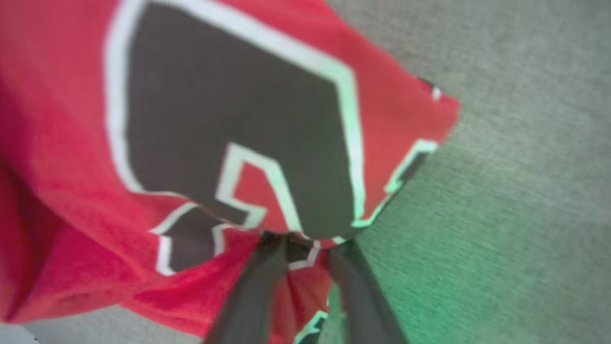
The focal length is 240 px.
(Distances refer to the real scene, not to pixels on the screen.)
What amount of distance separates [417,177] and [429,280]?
0.124ft

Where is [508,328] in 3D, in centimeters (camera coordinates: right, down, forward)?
(7.4, 5.7, 8.1)

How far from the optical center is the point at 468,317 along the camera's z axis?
0.083 m

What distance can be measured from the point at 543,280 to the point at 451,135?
2.38 inches

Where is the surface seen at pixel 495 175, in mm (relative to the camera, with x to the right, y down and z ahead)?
(62, 1, 75)

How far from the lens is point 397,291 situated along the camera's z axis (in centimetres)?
8.6

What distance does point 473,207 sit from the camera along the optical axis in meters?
0.077

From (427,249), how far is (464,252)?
0.012 meters

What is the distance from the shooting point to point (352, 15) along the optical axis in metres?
0.075

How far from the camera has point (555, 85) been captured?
70 mm

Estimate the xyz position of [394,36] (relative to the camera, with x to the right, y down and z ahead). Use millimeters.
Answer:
(29, -43, 75)

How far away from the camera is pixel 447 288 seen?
0.270 feet

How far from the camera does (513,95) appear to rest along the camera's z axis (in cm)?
7.2

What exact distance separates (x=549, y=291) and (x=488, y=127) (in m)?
0.062

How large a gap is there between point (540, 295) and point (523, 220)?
0.095ft

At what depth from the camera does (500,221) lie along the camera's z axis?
7.7 centimetres

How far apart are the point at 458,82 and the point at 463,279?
0.067 meters

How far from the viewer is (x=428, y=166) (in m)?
0.078
